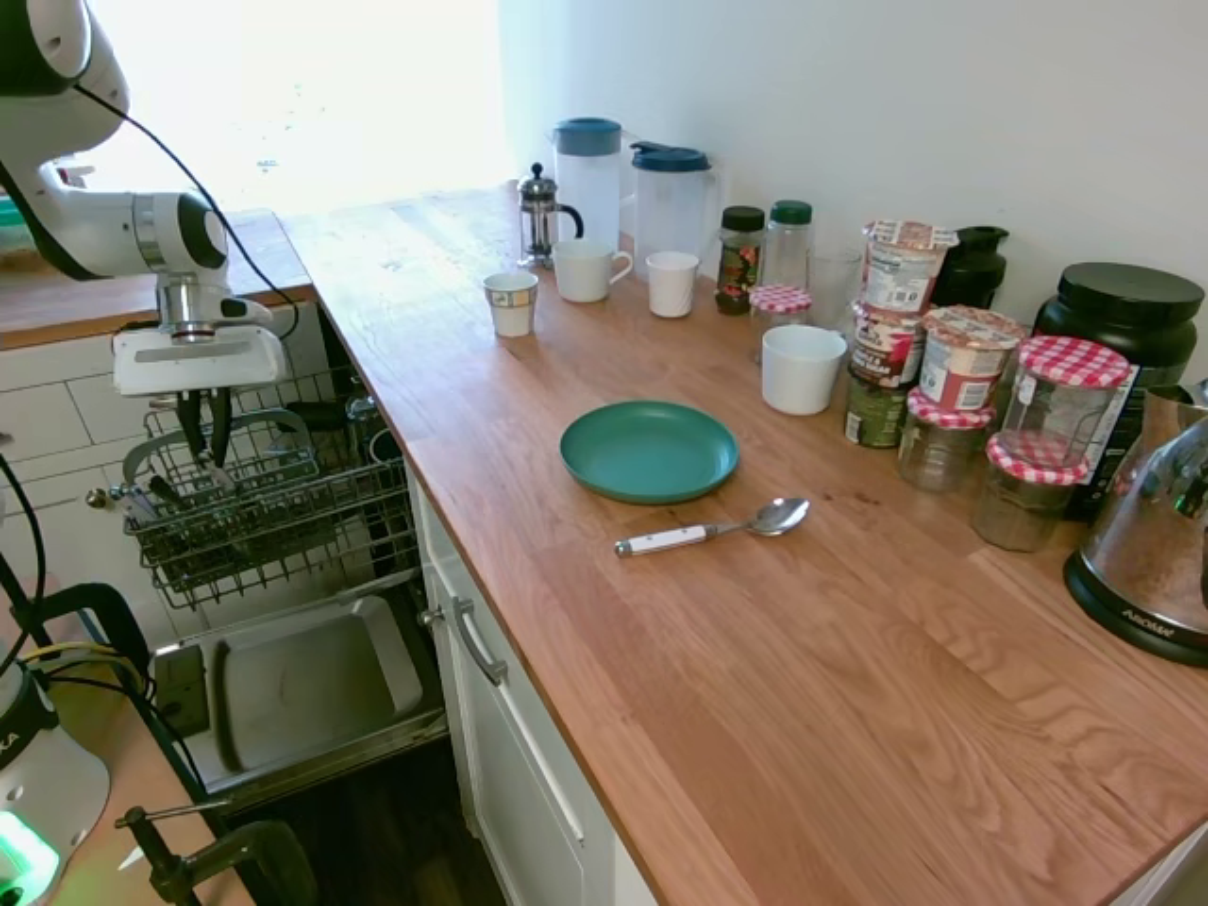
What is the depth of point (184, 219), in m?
0.825
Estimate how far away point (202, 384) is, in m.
0.925
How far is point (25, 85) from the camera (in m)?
0.487
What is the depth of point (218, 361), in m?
0.926
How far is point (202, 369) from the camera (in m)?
0.924
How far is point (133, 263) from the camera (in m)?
0.832
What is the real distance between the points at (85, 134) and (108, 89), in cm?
4.7
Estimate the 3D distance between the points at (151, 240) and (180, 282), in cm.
8.8
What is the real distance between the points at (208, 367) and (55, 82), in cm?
46.7
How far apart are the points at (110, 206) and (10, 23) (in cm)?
40.0
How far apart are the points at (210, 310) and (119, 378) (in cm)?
14.4
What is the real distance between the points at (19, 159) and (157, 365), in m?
0.293
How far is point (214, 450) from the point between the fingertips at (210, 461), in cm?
2.0
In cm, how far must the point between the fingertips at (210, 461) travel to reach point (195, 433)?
4.0
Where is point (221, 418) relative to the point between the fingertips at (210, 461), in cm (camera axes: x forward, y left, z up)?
-0.6, -1.8, 5.5
